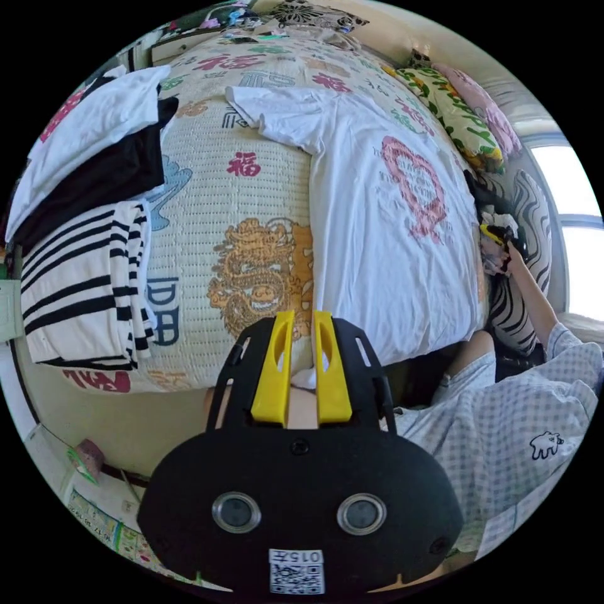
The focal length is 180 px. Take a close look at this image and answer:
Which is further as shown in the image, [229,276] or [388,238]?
[388,238]

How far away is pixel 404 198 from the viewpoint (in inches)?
10.54

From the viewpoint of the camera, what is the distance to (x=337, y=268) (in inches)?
9.02

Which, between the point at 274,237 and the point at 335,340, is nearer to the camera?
the point at 335,340

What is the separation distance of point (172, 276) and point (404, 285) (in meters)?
0.348

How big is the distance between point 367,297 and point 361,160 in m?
0.237

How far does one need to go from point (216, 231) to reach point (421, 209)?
0.379 meters

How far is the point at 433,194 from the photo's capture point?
0.298 metres

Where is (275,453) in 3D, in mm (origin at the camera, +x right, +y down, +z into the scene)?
(-10, 45, 43)

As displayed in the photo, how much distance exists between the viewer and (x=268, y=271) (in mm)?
210

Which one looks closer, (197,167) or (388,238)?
(197,167)

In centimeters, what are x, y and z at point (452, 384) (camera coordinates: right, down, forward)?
(41.9, 22.1, 37.2)

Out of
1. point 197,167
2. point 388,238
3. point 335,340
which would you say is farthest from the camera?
point 388,238

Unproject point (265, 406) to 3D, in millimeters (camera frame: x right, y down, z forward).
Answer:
(-16, 39, 62)

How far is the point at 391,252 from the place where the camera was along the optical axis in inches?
10.49

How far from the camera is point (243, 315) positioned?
197 mm

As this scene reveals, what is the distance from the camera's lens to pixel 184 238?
171 millimetres

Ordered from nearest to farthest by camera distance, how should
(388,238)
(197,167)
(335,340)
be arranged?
(335,340) < (197,167) < (388,238)

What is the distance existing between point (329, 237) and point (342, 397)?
0.203m

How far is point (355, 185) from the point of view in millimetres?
231

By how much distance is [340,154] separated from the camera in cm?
21.7

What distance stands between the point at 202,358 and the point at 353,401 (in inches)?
7.16

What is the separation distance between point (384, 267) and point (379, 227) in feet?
0.217
